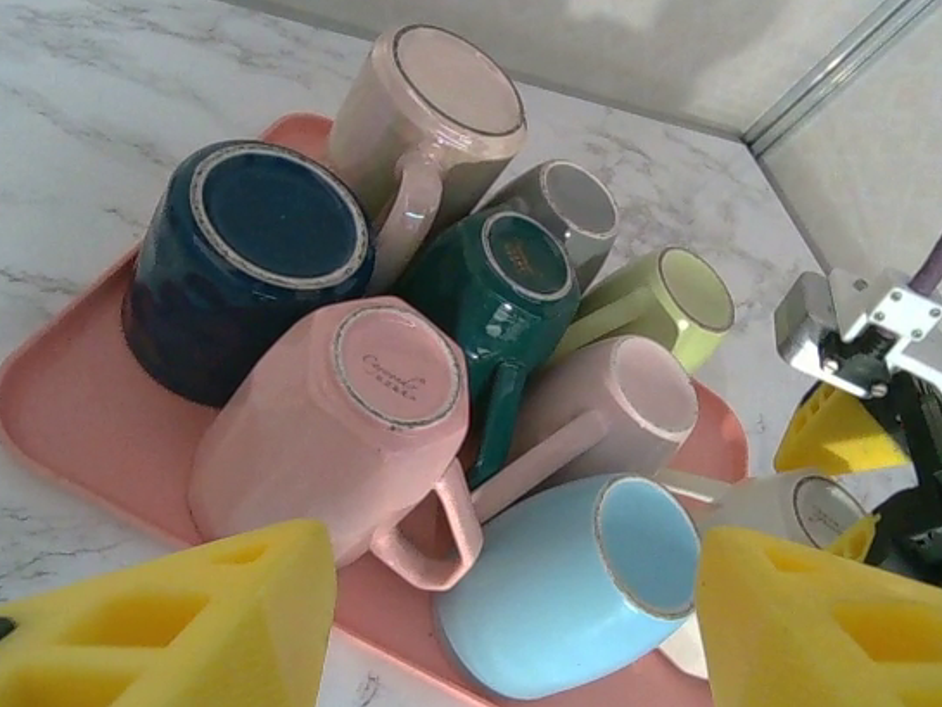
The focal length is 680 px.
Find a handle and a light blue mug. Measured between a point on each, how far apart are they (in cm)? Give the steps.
Handle: pixel (431, 574), depth: about 28.9 cm
Light blue mug: pixel (576, 588), depth: about 24.6 cm
Offset across the image: about 5.9 cm
Depth offset = 28.9 - 24.6 = 4.3 cm
Straight-line distance = sqrt(offset across the image^2 + depth offset^2) = sqrt(5.9^2 + 4.3^2) = 7.3 cm
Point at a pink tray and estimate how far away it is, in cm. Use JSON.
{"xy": [76, 412], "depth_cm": 26.7}
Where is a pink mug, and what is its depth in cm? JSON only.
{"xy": [343, 429], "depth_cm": 20.6}
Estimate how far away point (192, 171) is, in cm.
25.1
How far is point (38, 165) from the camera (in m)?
0.315
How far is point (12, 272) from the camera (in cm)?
28.4
